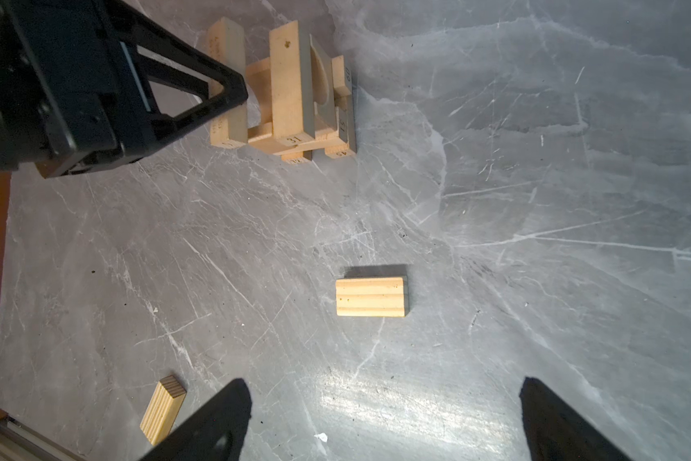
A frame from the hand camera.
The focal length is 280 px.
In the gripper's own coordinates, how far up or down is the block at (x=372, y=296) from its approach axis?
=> 5.4cm down
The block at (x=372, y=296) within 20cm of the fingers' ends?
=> Yes
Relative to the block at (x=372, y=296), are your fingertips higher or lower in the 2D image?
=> Lower
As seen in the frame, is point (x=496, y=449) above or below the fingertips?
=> Below
